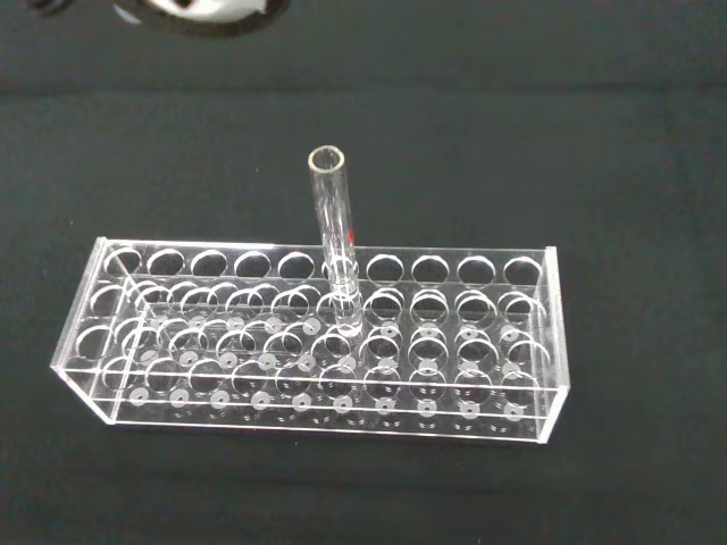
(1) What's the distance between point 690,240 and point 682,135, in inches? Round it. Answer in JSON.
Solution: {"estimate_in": 4}
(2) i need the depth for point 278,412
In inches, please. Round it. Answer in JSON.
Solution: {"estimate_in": 16}
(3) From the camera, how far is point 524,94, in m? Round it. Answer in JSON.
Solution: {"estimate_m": 0.54}
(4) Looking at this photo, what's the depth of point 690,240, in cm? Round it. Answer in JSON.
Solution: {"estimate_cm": 45}
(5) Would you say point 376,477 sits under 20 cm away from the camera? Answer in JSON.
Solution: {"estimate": false}
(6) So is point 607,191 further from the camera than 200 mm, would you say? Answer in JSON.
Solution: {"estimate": true}
